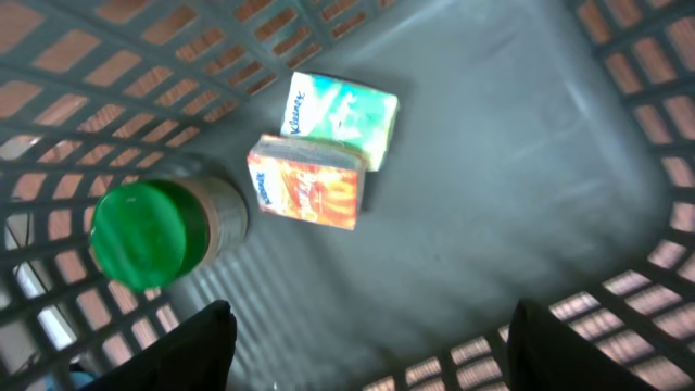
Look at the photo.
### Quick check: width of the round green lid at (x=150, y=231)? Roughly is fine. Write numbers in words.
seven centimetres

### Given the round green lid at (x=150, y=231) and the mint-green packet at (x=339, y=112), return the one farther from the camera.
the mint-green packet

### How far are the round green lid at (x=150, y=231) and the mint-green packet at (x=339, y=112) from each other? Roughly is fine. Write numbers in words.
fourteen centimetres

